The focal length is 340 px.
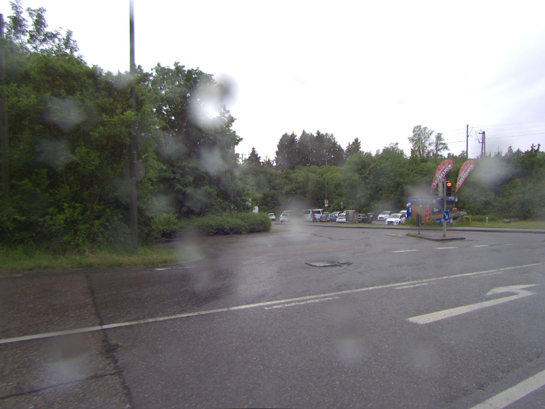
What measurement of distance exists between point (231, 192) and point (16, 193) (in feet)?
66.2

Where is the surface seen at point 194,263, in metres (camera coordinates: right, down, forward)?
(-2.09, 1.52, 8.82)

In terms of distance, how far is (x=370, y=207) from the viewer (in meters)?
61.8

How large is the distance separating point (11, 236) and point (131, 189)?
3016 millimetres

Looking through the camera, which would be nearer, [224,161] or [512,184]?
[224,161]

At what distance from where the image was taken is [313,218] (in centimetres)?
4804

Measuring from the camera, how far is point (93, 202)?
8.83 metres

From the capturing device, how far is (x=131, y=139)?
9030mm

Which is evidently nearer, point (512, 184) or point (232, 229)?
point (232, 229)

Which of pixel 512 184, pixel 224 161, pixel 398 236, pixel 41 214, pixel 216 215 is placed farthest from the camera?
pixel 512 184

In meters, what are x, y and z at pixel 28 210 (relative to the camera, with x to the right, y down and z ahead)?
(-6.37, 0.14, 8.49)

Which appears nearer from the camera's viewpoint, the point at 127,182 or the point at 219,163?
the point at 127,182

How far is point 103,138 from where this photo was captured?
321 inches

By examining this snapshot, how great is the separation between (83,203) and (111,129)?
8.53 ft

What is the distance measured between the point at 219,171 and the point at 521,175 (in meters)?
50.1

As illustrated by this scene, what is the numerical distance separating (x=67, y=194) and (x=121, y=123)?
2.32 meters

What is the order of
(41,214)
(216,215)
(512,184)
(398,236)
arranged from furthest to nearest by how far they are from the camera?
(512,184) > (216,215) > (398,236) > (41,214)

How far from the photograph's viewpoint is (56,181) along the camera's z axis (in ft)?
29.2

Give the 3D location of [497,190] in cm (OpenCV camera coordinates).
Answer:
(3343, -200, 5147)

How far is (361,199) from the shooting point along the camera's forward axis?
203ft

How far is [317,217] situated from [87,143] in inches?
1732

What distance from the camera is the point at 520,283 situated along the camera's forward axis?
716 centimetres

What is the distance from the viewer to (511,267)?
9.14 m
